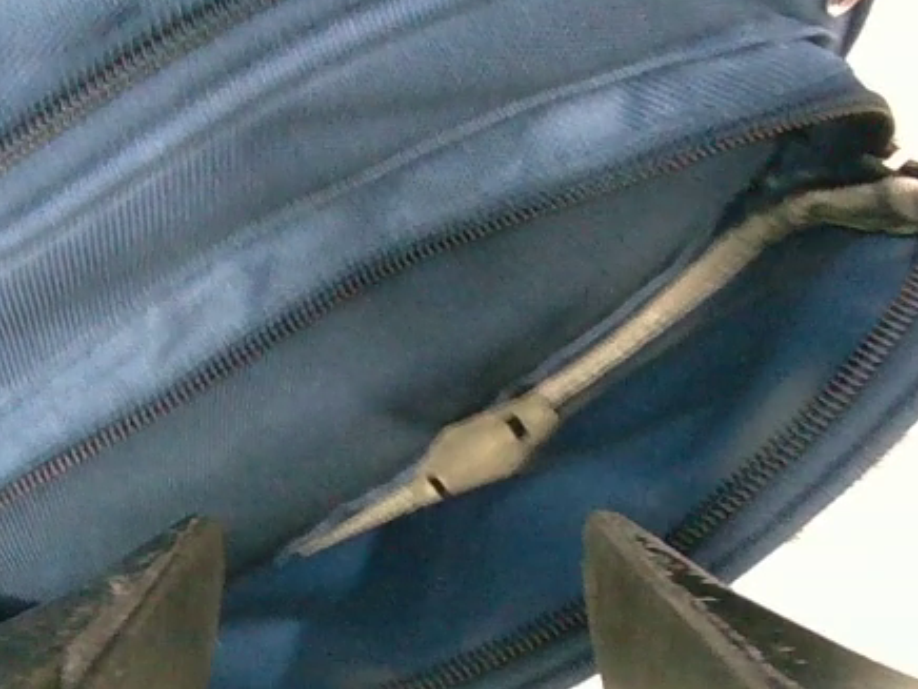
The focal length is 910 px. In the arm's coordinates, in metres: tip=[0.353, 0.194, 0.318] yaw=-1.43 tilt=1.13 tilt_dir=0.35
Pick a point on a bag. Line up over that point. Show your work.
Bag: at (367, 230)
Spot straight below the gripper: (489, 551)
Offset right in the image ≈ 0.000 m
Offset up in the image ≈ 0.048 m
Image right, in the arm's axes = (cos(yaw), sin(yaw)) = (cos(-1.43), sin(-1.43)) = (0.140, -0.990)
Image up, in the arm's axes = (-sin(yaw), cos(yaw)) = (0.990, 0.140)
Move = offset right × image right + offset up × image up = 0.000 × (0.140, -0.990) + 0.048 × (0.990, 0.140) = (0.048, 0.007) m
New position = tip + move = (0.353, 0.194) + (0.048, 0.007) = (0.401, 0.201) m
Distance to move = √(0.048² + 0.007²) = 0.049 m
Lined up to begin with (within 0.02 m)? 0.049 ≥ 0.02, so no
